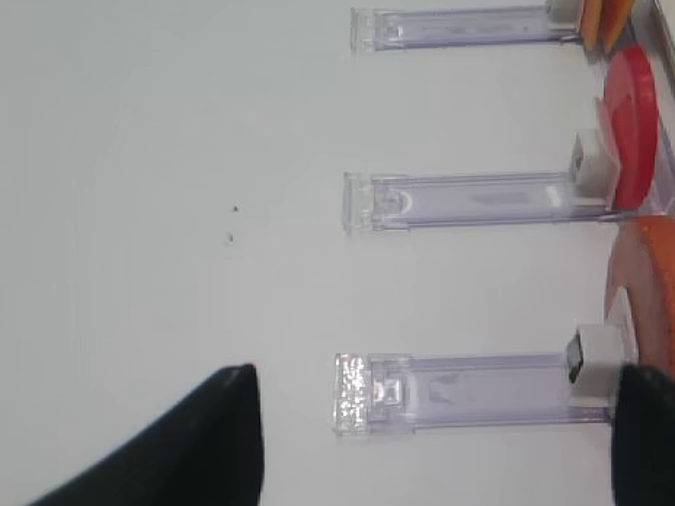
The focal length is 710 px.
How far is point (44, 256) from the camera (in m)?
0.384
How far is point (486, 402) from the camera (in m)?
0.330
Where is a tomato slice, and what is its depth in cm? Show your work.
Location: (629, 99)
Edges: (625, 49), (640, 204)
Size in the image = √((640 − 625)² + (204 − 49)²) = 156 px
Actual size ≈ 7.8 cm
Distance from the camera = focal length × actual size / size in the image = 710 × 7.8 / 156 = 35.5 cm
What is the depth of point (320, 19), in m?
0.497
